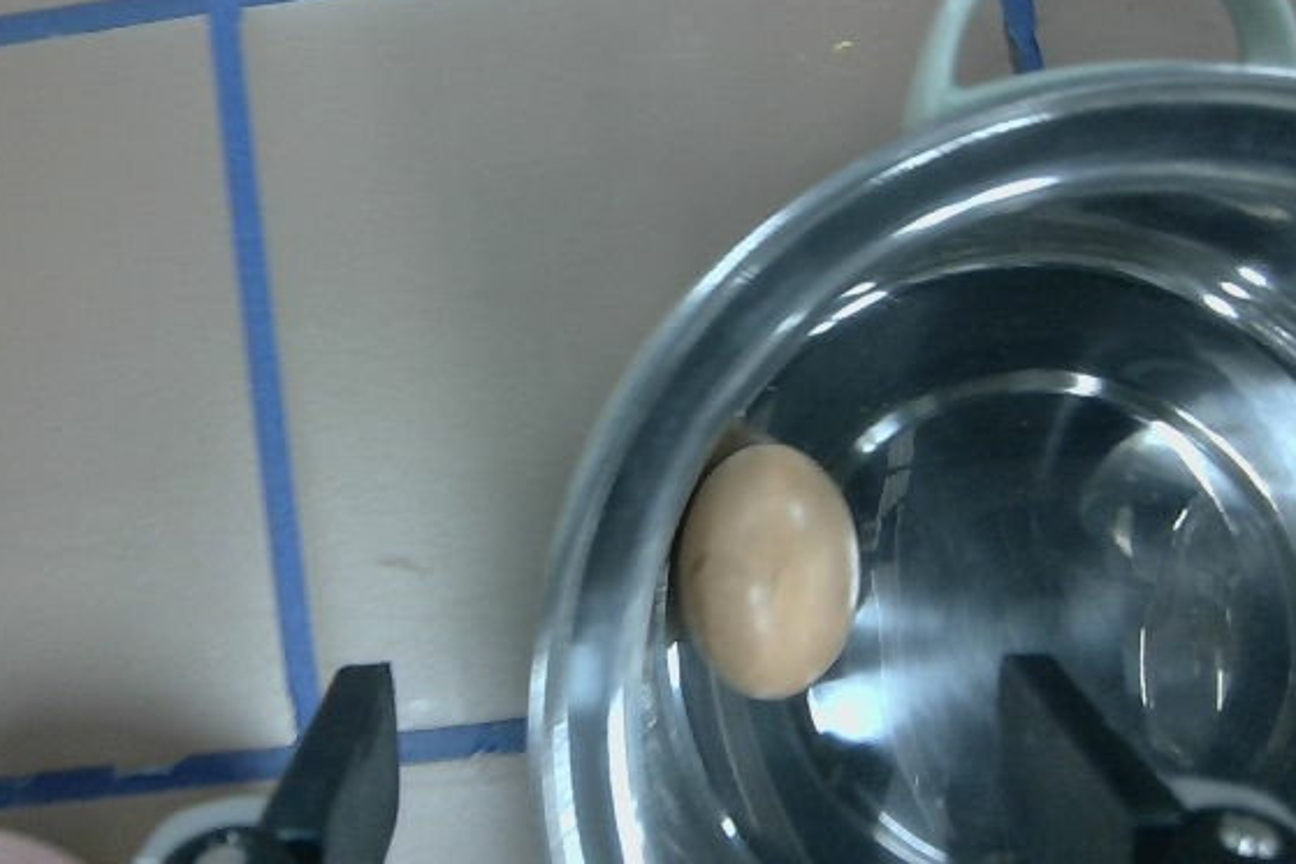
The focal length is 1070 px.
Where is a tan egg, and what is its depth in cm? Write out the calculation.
Pixel: (768, 545)
Edges: (760, 695), (775, 443)
Size in pixels = √((775 − 760)² + (695 − 443)²) = 252 px
True size ≈ 6.1 cm
Distance from the camera = focal length × true size ÷ size in pixels = 1070 × 6.1 ÷ 252 = 25.9 cm
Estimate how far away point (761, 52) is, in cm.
33.9
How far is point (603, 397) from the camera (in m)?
0.334
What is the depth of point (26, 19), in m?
0.349
